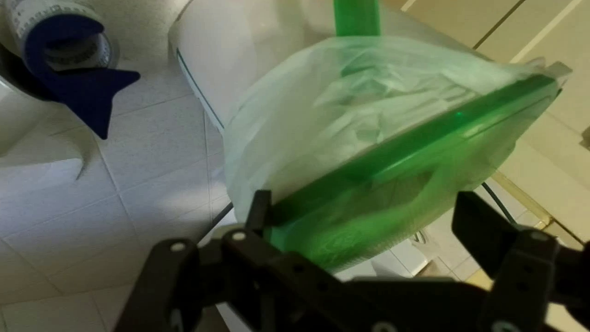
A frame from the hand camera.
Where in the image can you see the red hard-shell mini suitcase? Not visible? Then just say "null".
null
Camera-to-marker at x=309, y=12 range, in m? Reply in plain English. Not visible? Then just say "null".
null
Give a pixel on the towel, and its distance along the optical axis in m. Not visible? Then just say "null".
null
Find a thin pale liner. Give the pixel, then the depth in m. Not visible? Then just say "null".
x=322, y=115, 0.160 m
